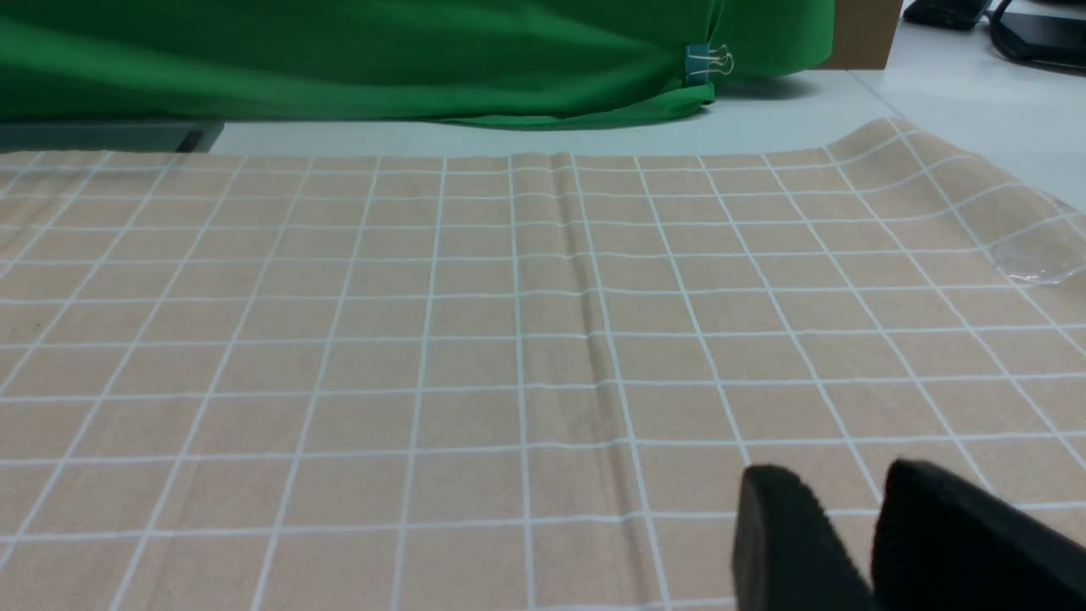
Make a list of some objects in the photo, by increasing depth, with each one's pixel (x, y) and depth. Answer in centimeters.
1. beige checkered tablecloth: [534, 382], 32.7 cm
2. clear plastic object: [1044, 239], 38.1 cm
3. green cloth: [532, 64], 52.8 cm

